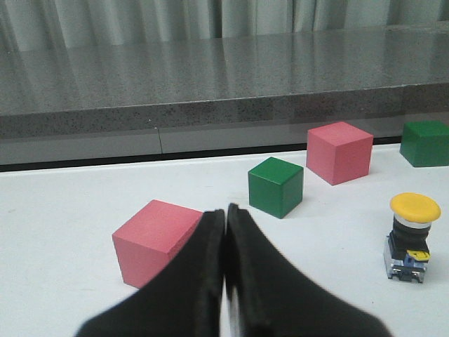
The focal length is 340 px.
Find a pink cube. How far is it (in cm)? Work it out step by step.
Location: (158, 241)
Edges: (120, 269), (183, 206)
Size in pixels = √((183 − 120)² + (269 − 206)²) = 89 px
Real size ≈ 8.0 cm
Distance from the camera = focal length × real size ÷ size in pixels = 340 × 8.0 ÷ 89 = 30.6 cm
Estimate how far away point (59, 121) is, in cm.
51.4
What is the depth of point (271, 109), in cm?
51.4
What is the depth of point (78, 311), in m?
0.30
